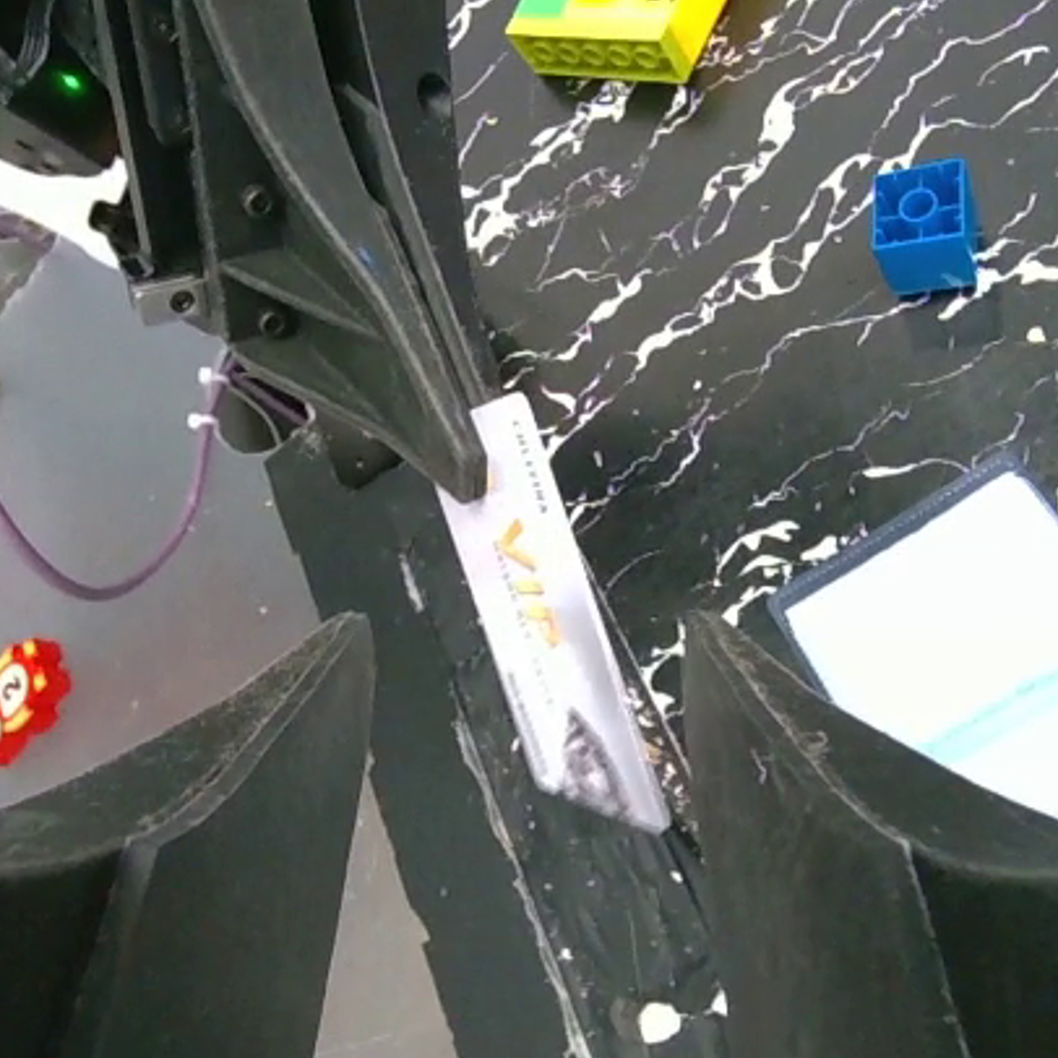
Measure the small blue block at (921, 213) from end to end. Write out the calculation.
True span ≈ 4.6 cm
Edge pixels: (914, 167), (933, 290)
Span in pixels = √((933 − 914)² + (290 − 167)²) = 124 px
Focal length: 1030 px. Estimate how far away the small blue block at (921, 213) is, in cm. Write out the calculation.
Distance = focal length × true span / span in pixels = 1030 × 4.6 / 124 = 38.2 cm
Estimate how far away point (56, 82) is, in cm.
29.9
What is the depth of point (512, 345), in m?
0.50
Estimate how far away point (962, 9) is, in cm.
43.0
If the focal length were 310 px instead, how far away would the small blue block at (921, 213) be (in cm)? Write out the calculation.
Distance = focal length × true span / span in pixels = 310 × 4.6 / 124 = 11.5 cm
